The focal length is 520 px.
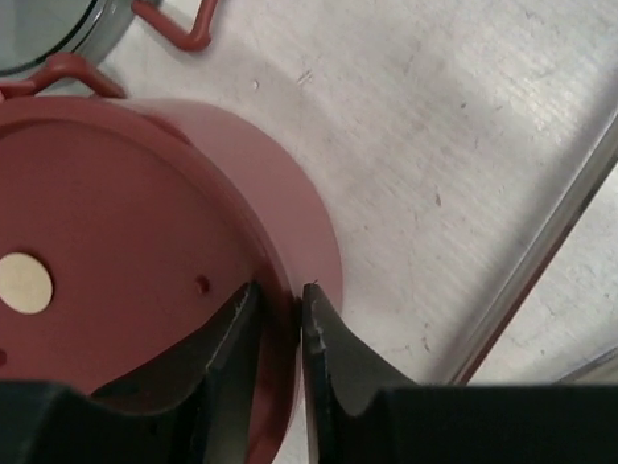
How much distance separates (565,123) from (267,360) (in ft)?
0.410

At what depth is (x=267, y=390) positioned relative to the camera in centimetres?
14.6

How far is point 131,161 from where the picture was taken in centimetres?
14.6

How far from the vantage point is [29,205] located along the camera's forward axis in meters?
0.159

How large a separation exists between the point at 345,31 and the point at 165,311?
11.5cm

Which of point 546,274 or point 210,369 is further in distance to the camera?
point 546,274

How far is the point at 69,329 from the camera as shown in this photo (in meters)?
0.164

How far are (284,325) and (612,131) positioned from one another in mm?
125

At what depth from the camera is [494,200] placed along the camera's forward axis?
7.28 inches

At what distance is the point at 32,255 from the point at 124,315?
3.6 cm

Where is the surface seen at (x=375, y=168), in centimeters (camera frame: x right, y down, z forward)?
(2.5, -2.3, 19.3)

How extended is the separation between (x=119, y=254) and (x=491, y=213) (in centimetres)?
12.7

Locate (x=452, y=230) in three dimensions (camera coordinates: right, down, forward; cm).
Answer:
(5.3, 0.0, 19.1)

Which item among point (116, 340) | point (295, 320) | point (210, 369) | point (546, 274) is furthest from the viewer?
point (546, 274)

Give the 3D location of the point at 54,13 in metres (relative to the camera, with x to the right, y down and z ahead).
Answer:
(-0.105, -0.090, 0.212)

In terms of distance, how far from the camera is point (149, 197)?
14.8 cm

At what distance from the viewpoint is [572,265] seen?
183 millimetres

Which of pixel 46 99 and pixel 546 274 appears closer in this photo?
pixel 46 99

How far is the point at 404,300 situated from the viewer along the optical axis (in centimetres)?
20.2

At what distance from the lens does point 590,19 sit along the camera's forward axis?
165mm

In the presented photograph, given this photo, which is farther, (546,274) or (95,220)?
(546,274)

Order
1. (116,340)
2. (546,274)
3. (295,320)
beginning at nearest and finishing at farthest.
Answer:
(295,320)
(116,340)
(546,274)

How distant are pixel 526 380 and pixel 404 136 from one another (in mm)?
103
